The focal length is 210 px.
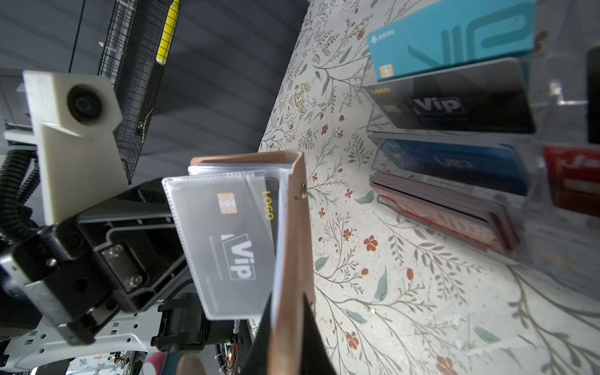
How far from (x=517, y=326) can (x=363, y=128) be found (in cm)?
22.1

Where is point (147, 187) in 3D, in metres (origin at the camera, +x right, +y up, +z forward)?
(-0.102, -0.003, 0.152)

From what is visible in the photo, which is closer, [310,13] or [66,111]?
[66,111]

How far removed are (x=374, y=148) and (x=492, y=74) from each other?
6.48 inches

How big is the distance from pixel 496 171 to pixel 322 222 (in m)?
0.213

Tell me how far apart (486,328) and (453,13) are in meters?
0.184

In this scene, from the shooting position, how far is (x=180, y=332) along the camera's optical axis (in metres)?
0.363

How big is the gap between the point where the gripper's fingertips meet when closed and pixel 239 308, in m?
0.041

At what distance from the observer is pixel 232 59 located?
57.7cm

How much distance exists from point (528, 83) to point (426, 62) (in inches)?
2.02

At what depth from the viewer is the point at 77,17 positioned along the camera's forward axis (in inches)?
16.84

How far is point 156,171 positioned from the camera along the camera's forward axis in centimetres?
58.8

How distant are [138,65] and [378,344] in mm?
666

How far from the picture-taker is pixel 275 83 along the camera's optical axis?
639mm

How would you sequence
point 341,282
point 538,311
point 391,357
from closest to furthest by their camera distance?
point 538,311, point 391,357, point 341,282

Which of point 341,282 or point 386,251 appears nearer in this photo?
point 386,251

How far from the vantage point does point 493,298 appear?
0.143 metres

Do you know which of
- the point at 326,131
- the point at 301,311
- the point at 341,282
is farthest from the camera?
the point at 326,131

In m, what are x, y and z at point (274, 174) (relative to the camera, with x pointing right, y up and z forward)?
(-0.007, 0.003, 0.096)

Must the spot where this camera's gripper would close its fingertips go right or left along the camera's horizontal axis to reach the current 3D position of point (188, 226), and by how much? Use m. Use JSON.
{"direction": "left", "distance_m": 0.051}

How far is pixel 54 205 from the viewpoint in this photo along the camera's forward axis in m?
0.125

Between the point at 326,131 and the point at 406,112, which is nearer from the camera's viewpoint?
the point at 406,112

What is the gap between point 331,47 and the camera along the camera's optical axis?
411 mm

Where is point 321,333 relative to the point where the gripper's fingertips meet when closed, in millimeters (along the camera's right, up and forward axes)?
(42, -124, 165)

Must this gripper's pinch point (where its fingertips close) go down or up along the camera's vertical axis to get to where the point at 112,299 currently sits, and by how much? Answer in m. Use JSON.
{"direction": "down", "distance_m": 0.019}

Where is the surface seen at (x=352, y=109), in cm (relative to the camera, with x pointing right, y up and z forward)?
(9.4, 10.2, 31.5)

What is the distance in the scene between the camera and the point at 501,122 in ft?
0.379
